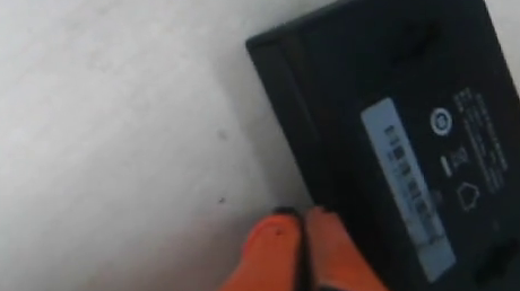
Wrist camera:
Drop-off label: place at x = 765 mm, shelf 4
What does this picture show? A blurry close-up shows a black, box-like object with a white barcode label and printed symbols on a pale surface, with orange gripper fingertips at the bottom edge.
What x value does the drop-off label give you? 765 mm
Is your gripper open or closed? It looks closed or nearly closed.
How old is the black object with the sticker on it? Can't tell from the photo.
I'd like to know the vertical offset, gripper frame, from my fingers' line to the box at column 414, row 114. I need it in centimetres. Up 2.7 cm.
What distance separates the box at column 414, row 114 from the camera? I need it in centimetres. Around 11.9 cm.
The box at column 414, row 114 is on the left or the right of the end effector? Right.
